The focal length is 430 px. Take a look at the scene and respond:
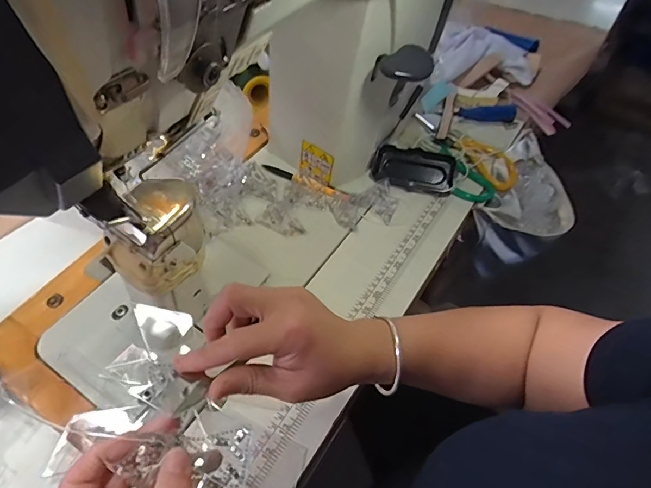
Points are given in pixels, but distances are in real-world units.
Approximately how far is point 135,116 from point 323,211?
0.348m

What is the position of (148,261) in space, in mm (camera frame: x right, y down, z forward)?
(-134, 13, 330)

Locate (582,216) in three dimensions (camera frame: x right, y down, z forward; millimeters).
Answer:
(862, -94, 1454)

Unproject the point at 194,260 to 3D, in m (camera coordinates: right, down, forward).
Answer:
(-0.113, 0.014, 0.375)

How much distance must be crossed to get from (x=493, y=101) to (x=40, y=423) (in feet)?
2.437

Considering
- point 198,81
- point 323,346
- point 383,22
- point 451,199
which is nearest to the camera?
point 198,81

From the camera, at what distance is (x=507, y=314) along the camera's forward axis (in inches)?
15.15

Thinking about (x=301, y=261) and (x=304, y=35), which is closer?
(x=304, y=35)

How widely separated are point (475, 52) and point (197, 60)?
0.668m

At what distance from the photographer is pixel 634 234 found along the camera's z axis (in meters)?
1.409

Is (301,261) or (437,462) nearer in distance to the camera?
(437,462)

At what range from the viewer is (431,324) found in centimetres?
35.8

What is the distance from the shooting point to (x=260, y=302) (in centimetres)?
29.2

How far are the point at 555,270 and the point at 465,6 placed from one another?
2.921 ft

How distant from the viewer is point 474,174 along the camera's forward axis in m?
0.607

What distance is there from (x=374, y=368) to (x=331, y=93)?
32.5cm

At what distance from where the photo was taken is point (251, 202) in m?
0.555

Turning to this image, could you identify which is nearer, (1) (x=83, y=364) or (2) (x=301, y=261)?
(1) (x=83, y=364)

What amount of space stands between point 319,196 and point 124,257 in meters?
0.289

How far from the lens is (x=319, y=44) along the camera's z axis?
0.454 m

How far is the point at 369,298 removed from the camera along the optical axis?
19.60 inches

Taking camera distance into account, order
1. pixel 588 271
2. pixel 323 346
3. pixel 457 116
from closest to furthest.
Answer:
pixel 323 346
pixel 457 116
pixel 588 271

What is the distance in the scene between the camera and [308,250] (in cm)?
54.0
